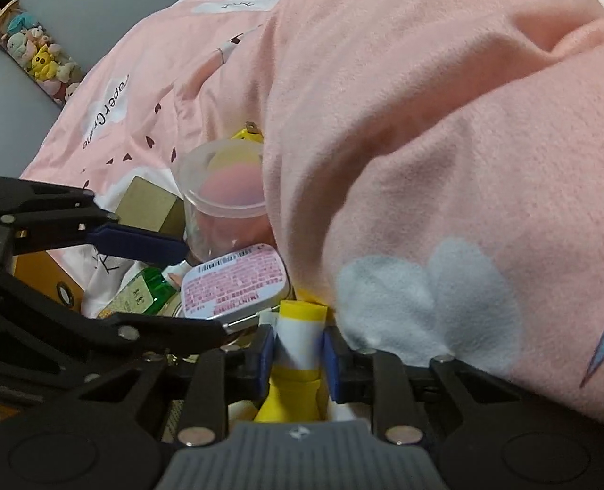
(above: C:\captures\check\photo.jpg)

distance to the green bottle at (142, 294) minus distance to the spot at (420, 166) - 15.5 centimetres
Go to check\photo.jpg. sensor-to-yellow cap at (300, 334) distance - 13.1 centimetres
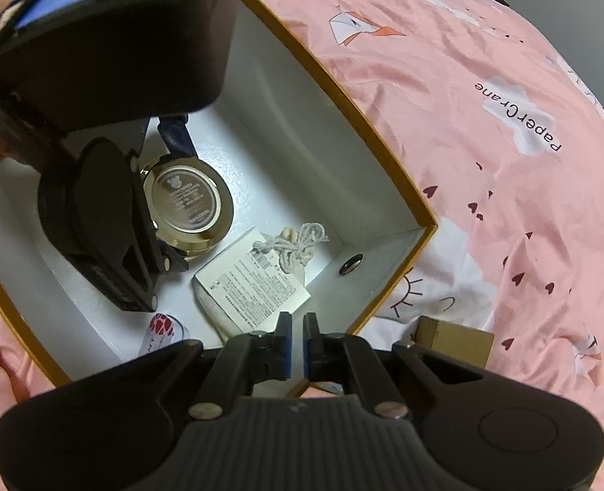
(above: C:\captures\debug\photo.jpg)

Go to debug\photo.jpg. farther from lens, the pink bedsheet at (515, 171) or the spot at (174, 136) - the pink bedsheet at (515, 171)
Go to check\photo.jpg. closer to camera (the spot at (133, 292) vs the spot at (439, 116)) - the spot at (439, 116)
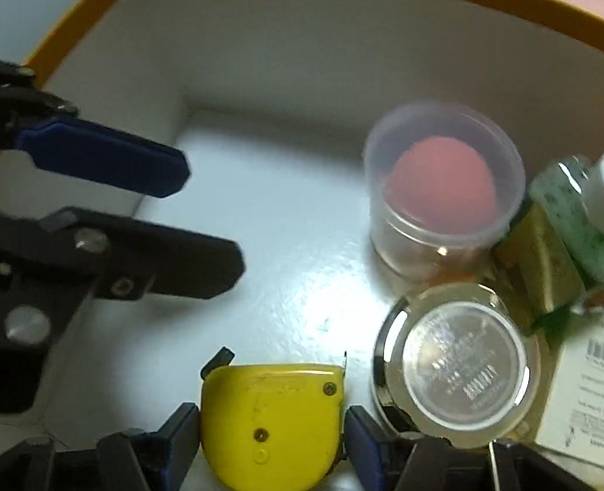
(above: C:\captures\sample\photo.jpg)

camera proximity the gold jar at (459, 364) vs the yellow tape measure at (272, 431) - the yellow tape measure
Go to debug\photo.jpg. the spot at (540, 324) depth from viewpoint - 23.3 centimetres
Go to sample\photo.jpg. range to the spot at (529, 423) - 14.0 centimetres
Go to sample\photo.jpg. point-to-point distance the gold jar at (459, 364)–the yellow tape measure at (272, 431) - 7.2 centimetres
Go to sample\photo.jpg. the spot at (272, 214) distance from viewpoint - 21.1 centimetres
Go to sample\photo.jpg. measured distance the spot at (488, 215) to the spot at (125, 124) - 16.8 centimetres
